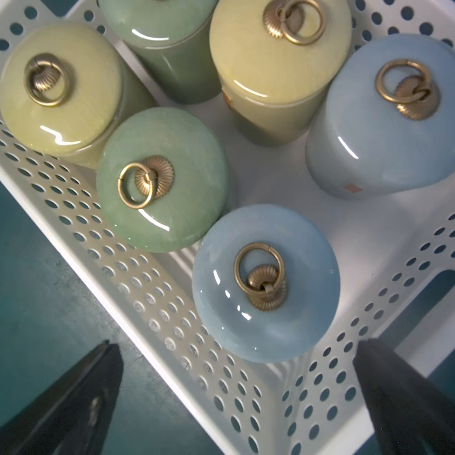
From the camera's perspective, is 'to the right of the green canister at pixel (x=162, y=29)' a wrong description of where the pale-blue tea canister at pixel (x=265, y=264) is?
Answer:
No.
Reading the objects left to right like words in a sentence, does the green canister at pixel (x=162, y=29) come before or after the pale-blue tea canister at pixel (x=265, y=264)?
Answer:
Before.
